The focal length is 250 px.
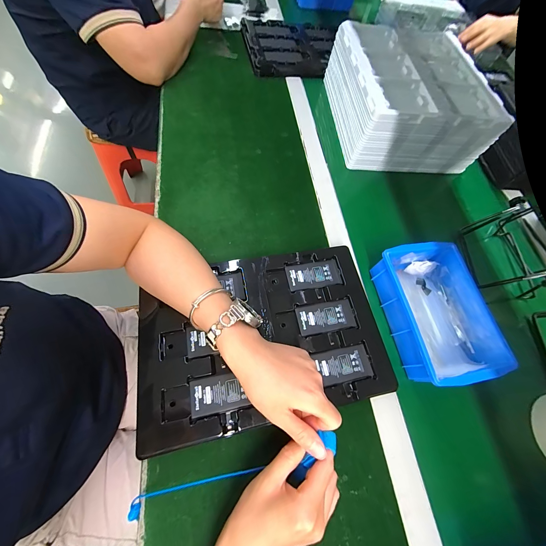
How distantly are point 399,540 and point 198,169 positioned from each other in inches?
24.79

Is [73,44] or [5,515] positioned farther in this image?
[73,44]

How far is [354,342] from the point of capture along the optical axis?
0.357 m

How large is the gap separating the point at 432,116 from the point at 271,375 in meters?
0.514

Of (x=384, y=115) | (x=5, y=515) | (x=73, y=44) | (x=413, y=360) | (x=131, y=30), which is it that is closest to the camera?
(x=5, y=515)

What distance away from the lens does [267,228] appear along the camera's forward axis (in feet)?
1.470

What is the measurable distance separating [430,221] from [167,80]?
0.674 m

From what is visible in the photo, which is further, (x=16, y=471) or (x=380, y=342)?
(x=380, y=342)

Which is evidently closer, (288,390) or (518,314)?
(288,390)

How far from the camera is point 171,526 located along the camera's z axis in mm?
272

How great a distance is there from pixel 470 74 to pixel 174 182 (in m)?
0.662

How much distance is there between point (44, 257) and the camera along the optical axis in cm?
21.9

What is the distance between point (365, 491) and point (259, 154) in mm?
581

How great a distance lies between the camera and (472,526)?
362 mm

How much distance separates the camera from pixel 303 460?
25.8 centimetres

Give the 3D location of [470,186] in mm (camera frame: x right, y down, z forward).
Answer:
(446, -196, 558)

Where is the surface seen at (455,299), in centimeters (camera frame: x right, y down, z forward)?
(30.6, 4.4, 41.5)

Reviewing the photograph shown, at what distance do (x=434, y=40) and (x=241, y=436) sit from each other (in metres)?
0.901

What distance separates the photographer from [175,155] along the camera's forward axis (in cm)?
48.8

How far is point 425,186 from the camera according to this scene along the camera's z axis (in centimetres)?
54.2

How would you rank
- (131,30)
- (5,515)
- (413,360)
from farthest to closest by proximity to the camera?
(131,30)
(413,360)
(5,515)

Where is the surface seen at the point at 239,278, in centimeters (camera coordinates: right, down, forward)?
(-5.2, 0.9, 37.7)

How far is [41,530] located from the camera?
34.4cm
